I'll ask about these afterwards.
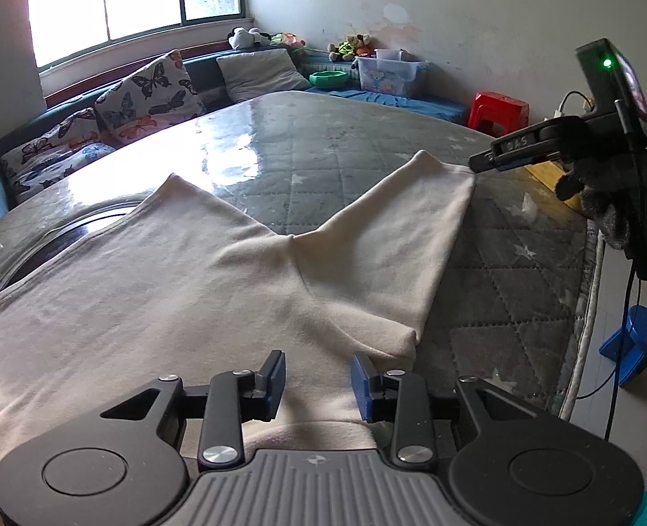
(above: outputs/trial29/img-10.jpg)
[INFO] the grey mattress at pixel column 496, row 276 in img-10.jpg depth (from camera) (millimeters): 229
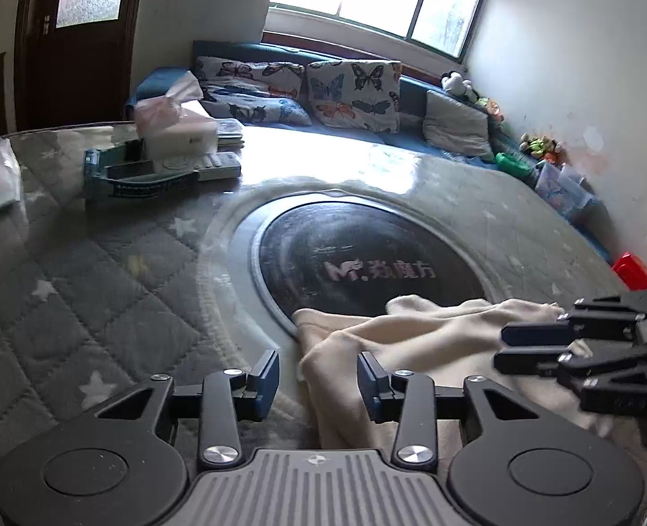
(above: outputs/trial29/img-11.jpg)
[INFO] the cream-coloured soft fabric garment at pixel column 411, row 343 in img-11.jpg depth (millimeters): 204
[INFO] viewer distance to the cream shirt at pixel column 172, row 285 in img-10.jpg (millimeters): 229
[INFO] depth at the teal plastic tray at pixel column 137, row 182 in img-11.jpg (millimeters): 275
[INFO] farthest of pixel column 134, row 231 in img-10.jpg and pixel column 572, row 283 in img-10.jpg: pixel column 134, row 231 in img-10.jpg
